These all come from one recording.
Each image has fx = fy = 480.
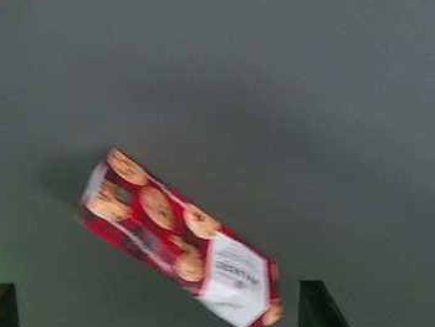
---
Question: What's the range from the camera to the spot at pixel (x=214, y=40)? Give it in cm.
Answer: 47 cm.

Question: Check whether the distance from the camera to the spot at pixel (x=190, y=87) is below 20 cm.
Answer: No.

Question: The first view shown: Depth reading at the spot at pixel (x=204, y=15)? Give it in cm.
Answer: 46 cm.

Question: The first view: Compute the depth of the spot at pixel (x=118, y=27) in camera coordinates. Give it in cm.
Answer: 46 cm.

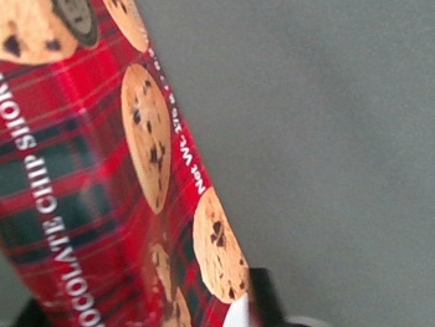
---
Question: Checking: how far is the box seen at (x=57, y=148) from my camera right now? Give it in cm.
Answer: 9 cm.

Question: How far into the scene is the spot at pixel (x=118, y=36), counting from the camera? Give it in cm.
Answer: 12 cm.

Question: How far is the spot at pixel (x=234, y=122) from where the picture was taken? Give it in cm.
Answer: 18 cm.

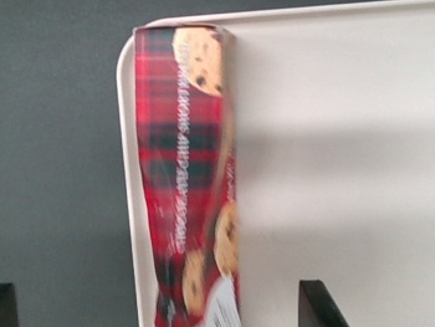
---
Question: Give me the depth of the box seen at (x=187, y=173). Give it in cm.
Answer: 22 cm.

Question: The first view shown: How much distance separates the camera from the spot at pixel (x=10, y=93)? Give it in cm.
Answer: 48 cm.

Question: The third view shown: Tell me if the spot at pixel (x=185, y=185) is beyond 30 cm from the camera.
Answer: No.

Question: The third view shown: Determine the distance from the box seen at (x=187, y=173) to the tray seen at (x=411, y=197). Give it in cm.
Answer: 16 cm.

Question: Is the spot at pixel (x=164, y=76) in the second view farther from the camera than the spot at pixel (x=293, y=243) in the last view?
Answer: No.

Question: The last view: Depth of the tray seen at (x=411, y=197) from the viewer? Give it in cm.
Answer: 30 cm.

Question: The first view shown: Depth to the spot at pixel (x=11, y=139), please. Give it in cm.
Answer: 50 cm.

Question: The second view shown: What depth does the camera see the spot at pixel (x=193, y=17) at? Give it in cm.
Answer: 16 cm.

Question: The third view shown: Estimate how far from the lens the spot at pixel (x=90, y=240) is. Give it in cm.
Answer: 31 cm.

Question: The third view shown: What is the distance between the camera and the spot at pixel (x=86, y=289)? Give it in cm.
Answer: 31 cm.

